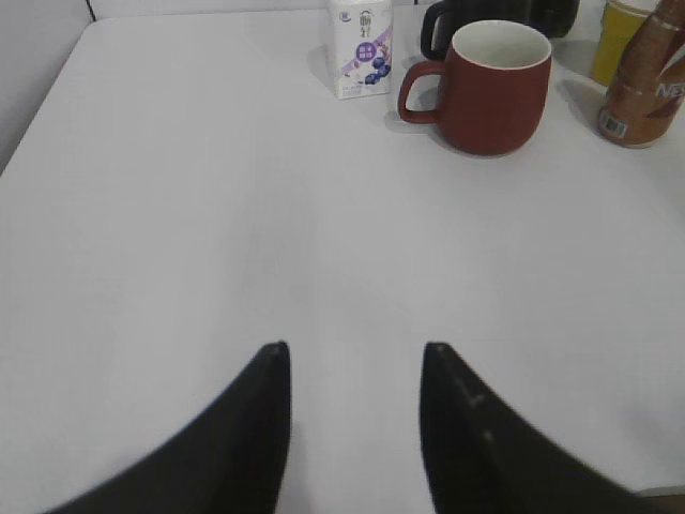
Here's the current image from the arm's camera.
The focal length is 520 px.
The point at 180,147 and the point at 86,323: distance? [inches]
7.3
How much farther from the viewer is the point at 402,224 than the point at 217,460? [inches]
12.9
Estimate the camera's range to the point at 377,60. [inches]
19.3
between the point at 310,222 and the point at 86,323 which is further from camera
point at 310,222
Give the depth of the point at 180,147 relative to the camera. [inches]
18.5
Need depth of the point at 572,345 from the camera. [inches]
12.9
